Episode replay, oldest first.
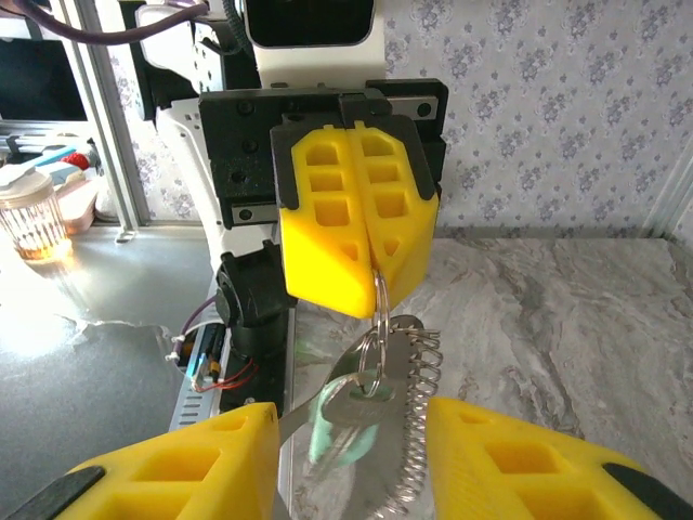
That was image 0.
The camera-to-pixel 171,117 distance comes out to 0.44 metres.
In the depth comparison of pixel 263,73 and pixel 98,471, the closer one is pixel 98,471.
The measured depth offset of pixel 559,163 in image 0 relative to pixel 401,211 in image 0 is 0.63 metres.
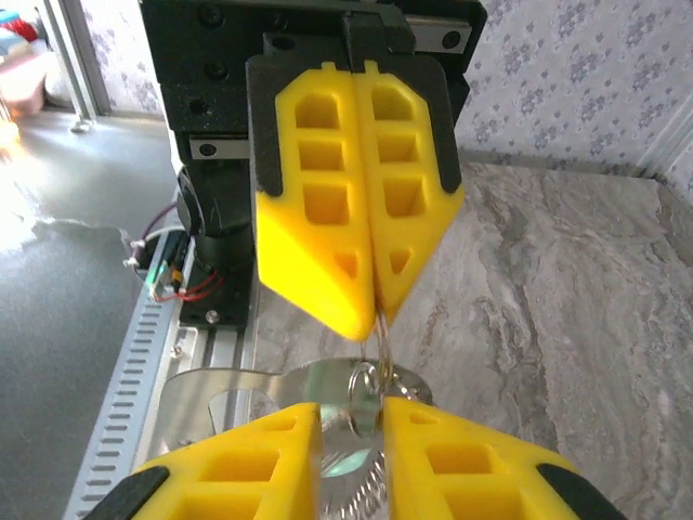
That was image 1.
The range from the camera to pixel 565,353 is 0.49 metres.
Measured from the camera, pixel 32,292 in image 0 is 0.60 metres away.
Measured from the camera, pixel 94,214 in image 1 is 0.53 metres away.
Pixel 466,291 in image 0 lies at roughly 0.65 metres from the camera.
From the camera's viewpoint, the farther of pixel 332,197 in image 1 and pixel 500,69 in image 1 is pixel 500,69 in image 1.
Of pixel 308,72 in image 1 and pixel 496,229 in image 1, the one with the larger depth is pixel 496,229 in image 1.
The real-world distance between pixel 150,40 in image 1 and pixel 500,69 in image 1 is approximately 0.68 metres.
